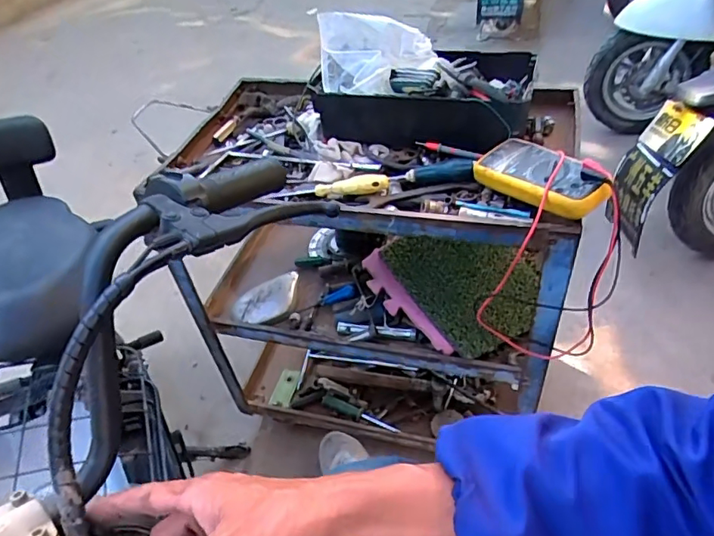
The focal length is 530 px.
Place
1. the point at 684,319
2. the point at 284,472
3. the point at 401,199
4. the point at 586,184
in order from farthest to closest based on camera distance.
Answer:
the point at 684,319 → the point at 284,472 → the point at 401,199 → the point at 586,184

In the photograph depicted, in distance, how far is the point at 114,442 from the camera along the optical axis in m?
0.391

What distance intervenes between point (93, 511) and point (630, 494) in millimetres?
360

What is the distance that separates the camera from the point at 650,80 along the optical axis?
5.871 ft

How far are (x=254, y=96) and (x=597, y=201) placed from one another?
0.645 meters

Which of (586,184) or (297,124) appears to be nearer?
(586,184)

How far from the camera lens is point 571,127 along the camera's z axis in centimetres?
86.9

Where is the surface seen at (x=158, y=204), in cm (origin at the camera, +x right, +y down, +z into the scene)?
(-15.1, -4.8, 40.1)

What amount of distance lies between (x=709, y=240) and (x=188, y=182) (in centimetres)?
146.2

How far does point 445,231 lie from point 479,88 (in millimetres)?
230

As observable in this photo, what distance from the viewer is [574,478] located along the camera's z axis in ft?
1.110

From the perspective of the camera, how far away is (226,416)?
131.6 centimetres

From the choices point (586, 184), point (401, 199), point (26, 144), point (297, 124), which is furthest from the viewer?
point (26, 144)

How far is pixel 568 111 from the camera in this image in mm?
888

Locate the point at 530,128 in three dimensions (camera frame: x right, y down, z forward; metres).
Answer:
(0.286, -0.229, 0.867)

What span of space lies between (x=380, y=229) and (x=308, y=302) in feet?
1.256

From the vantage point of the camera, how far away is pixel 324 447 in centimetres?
103.8

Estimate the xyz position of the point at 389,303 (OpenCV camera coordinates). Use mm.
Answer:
(59, 66, 972)

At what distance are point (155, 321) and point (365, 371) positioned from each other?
54.8cm

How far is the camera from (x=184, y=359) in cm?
137.4

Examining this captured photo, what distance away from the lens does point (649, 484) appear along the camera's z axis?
12.93 inches

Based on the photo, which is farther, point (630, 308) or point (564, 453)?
point (630, 308)

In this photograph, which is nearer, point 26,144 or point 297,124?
point 297,124
